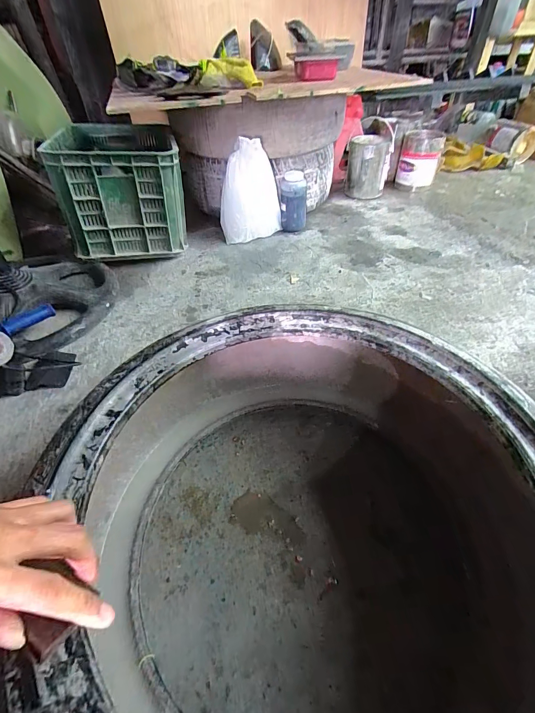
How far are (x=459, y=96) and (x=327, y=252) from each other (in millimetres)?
1403

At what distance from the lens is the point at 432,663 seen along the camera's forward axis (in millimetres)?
383

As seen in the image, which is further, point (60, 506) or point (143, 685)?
point (143, 685)

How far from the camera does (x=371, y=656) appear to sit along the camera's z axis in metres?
0.40

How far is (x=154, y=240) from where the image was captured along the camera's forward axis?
3.534ft

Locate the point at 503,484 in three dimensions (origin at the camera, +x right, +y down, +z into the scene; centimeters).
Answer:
(32.3, 17.6, 45.5)

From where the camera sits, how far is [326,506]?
1.729ft

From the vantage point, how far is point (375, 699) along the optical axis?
1.228 feet

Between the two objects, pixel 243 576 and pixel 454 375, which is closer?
pixel 454 375

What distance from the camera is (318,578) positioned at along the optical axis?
466 mm

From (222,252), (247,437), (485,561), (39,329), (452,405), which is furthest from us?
(222,252)

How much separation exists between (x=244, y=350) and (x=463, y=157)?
1739mm

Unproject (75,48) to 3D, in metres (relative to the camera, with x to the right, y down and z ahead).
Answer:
(-0.819, -1.314, 1.417)

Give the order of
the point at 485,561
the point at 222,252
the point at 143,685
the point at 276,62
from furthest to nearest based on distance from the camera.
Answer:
the point at 276,62 > the point at 222,252 > the point at 485,561 > the point at 143,685

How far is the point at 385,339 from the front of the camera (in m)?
0.48

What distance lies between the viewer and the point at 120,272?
1.10 m

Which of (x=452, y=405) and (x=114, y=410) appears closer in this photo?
(x=114, y=410)

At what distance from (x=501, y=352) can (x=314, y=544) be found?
61.3 cm

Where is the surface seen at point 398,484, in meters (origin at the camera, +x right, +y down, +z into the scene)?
(0.208, 0.204, 0.531)

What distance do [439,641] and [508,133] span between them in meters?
2.16

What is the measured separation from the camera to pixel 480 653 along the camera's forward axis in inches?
14.59

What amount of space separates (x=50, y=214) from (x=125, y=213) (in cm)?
64.8

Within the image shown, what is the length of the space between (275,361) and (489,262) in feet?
2.73
